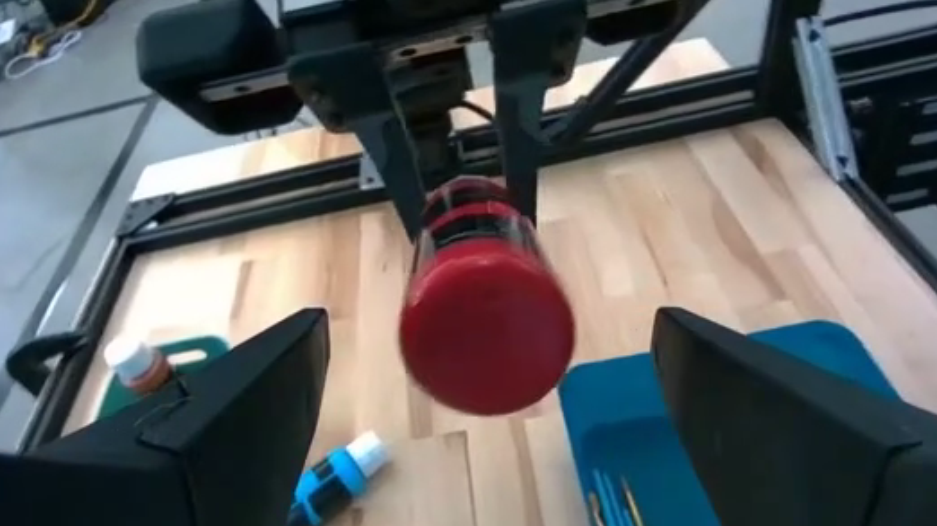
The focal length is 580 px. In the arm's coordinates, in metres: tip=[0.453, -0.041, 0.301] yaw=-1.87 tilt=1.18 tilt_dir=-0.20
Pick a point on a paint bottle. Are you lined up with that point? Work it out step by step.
Paint bottle: at (137, 359)
Where the gripper would land if it went straight down: (493, 330)
Offset right in the image ≈ -0.288 m
Offset up in the image ≈ 0.177 m (as if seen from straight overhead; perspective puts the point's pixel below the landing spot)
Image right, in the arm's axes = (cos(yaw), sin(yaw)) = (cos(-1.87), sin(-1.87)) = (-0.295, -0.956)
Image up, in the arm's axes = (-sin(yaw), cos(yaw)) = (0.956, -0.295)
Move = offset right × image right + offset up × image up = -0.288 × (-0.295, -0.956) + 0.177 × (0.956, -0.295) = (0.254, 0.223) m
New position = tip + move = (0.453, -0.041) + (0.254, 0.223) = (0.707, 0.182) m
Length of the move = √(0.254² + 0.223²) = 0.338 m
Lined up (within 0.02 m)? 0.338 ≥ 0.02, so no
